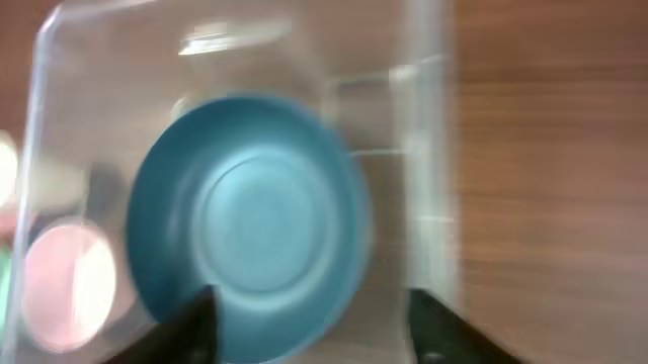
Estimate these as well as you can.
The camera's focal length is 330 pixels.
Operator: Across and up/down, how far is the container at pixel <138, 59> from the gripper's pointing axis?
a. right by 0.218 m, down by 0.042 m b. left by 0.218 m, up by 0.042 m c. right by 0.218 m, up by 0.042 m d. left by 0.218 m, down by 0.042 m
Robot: b.
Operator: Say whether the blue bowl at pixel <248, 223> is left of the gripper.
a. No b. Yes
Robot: b.
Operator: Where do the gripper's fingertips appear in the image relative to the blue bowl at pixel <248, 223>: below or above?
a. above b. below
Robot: b.
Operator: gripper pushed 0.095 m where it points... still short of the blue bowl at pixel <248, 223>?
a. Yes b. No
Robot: a.
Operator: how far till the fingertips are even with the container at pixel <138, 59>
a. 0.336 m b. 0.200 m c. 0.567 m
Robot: a.
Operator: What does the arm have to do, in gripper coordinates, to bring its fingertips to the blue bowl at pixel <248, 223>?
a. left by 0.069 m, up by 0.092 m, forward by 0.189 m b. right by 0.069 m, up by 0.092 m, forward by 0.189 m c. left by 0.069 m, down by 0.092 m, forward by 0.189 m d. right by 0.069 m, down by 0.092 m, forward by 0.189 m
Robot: c.
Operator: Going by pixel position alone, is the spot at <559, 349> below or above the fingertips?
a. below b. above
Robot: a.
